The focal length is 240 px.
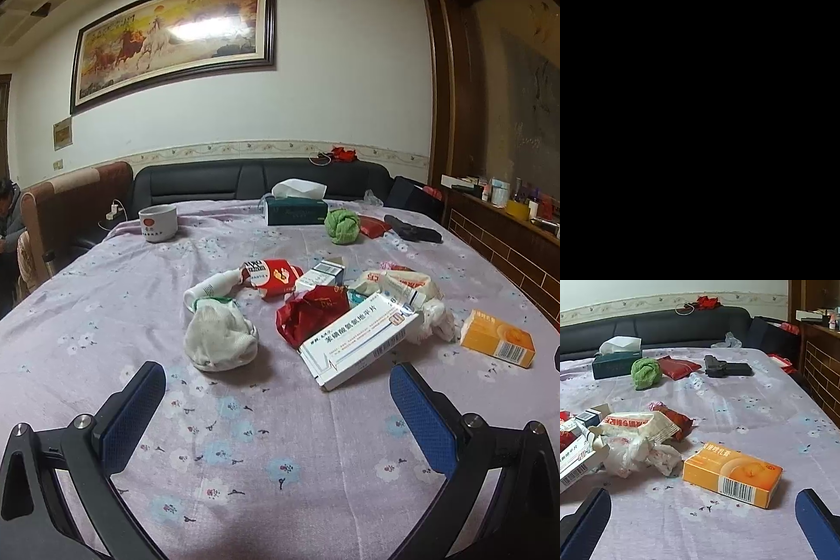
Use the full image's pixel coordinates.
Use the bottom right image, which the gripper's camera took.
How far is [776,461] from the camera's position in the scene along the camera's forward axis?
29.3cm

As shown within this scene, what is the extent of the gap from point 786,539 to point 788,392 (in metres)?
0.344

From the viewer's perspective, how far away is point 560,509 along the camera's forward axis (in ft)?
0.734

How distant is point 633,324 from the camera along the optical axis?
5.135ft

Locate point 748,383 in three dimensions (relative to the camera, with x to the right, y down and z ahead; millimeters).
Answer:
(112, -85, 543)

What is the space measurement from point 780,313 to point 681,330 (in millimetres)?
809

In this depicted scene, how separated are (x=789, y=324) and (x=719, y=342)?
483 mm

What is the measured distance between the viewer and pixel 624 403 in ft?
1.516

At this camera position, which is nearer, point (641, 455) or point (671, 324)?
point (641, 455)

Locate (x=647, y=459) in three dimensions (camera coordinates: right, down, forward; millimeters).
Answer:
(-61, 45, 270)

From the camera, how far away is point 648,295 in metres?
1.663

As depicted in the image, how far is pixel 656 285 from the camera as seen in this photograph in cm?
163.0

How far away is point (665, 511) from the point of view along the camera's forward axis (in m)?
0.231

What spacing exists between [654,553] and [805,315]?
131.5 cm

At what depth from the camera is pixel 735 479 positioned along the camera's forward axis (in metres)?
0.236

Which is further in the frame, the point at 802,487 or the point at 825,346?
the point at 825,346

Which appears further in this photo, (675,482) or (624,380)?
(624,380)

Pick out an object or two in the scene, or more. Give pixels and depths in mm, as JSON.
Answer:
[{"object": "orange box", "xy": [733, 474], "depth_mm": 244}, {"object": "white medicine box", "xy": [565, 474], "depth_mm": 226}]
